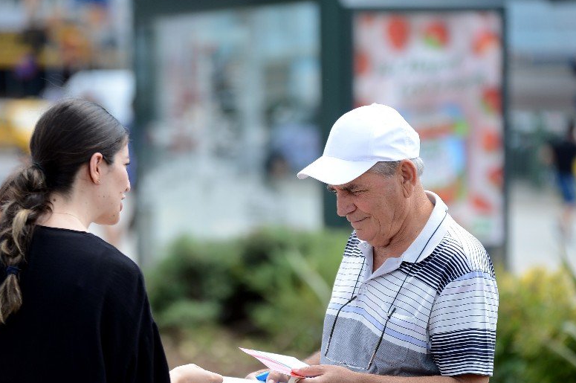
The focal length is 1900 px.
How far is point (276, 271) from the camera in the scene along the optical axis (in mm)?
13380

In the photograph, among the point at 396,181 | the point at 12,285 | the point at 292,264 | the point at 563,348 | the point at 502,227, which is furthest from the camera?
the point at 502,227

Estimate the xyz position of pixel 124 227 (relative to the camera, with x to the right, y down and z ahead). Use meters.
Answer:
(-2.10, 0.47, 24.33)

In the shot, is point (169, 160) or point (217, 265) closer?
point (217, 265)

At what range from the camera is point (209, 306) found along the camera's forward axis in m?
13.8

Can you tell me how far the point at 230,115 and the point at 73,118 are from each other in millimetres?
13803

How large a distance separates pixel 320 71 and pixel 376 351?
10207 mm

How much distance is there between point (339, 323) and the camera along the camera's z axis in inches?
197

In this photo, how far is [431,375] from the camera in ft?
15.2

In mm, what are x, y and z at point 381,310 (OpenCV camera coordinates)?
(233, 296, 4728)

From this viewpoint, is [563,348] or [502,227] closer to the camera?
[563,348]

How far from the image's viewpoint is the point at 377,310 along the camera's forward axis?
4.75 m

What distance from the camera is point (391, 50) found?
599 inches

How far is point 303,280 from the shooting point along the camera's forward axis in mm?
12593

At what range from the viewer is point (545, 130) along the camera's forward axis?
37.1 m

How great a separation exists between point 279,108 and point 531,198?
1958cm

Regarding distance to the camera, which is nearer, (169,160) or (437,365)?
(437,365)

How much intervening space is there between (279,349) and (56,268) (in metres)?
8.14

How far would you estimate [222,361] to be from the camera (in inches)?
501

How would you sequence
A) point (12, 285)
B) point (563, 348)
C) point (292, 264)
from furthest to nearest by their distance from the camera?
point (292, 264) → point (563, 348) → point (12, 285)

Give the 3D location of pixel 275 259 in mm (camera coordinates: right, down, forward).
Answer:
(-91, 488, 13701)

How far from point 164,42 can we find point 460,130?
3.75m

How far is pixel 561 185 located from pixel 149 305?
2527 cm
